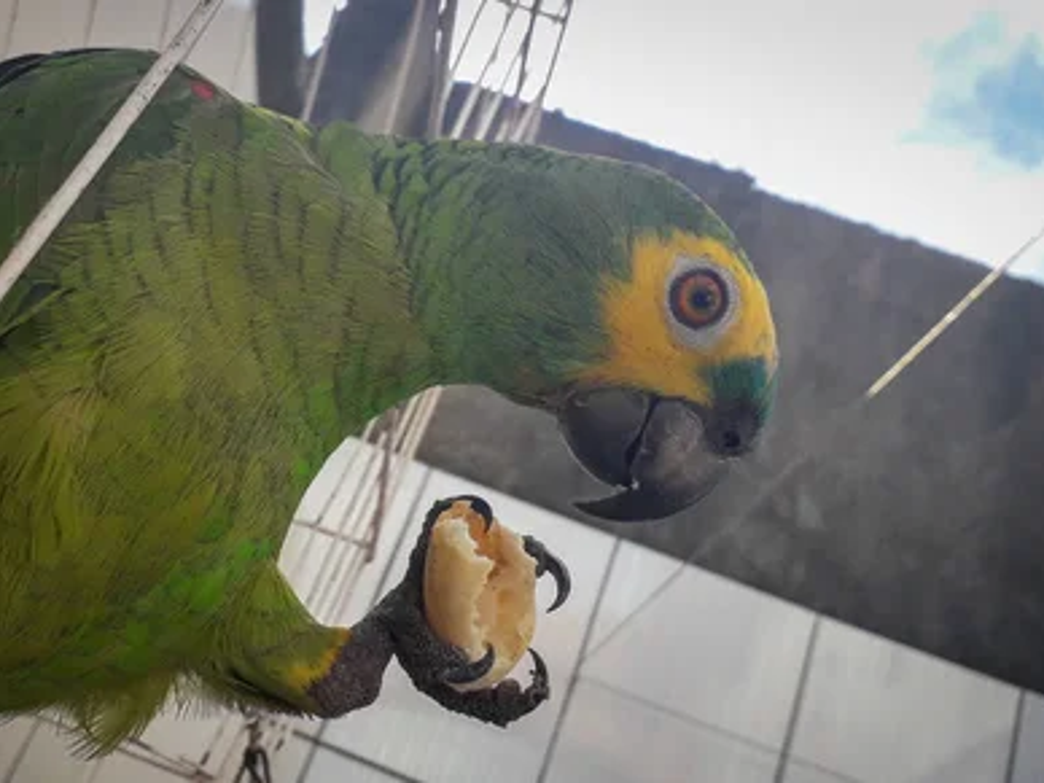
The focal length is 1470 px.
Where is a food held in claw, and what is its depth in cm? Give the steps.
Pixel: (480, 590)
Edge pixels: (461, 501), (501, 679)
Size in the image = √((501 − 461)² + (679 − 501)²) = 182 px
Real size ≈ 3.8 cm
Distance = focal length × real size / size in the image = 1470 × 3.8 / 182 = 30.7 cm
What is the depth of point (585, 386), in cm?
29.6
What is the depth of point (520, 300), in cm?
29.5
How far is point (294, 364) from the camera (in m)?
0.28
